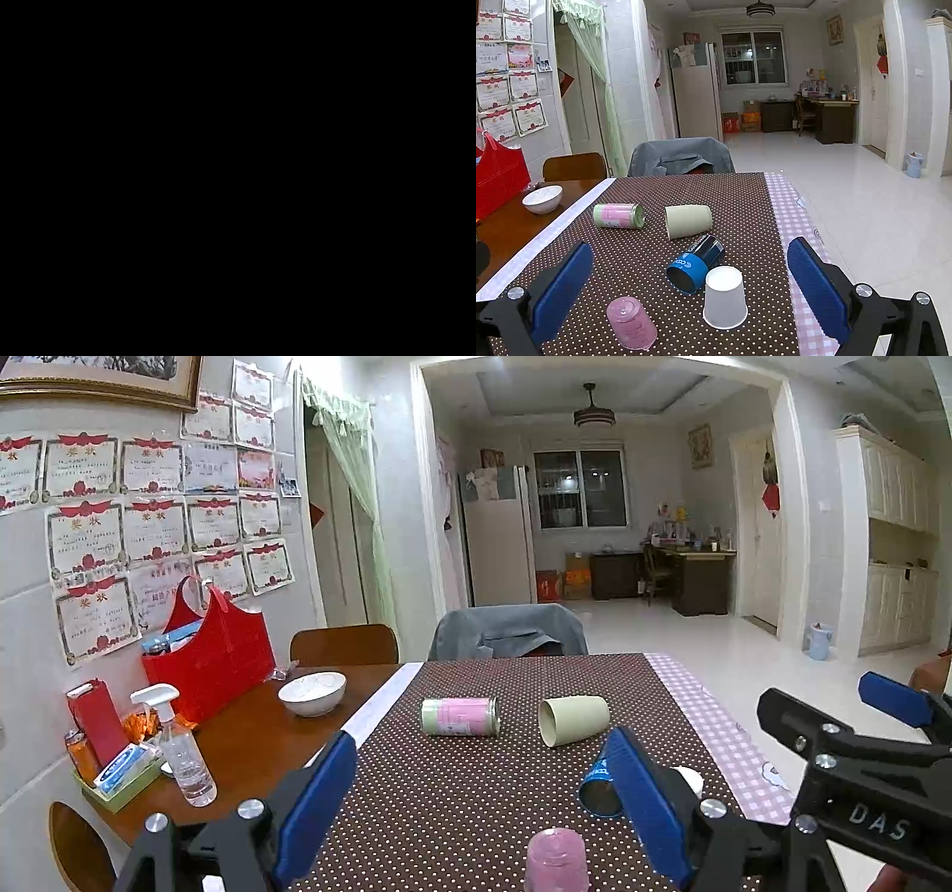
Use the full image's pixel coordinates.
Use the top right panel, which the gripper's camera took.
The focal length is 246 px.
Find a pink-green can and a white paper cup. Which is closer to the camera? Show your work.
Pink-green can: at (618, 216), depth ≈ 60.6 cm
White paper cup: at (725, 302), depth ≈ 30.8 cm
Compare the depths: 30.8 < 60.6
Closer: white paper cup
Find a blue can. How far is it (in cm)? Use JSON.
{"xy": [695, 263], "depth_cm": 39.6}
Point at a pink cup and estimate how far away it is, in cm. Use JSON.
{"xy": [631, 323], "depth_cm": 28.3}
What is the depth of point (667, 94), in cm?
350.8
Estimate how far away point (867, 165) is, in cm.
255.1
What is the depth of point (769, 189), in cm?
76.6
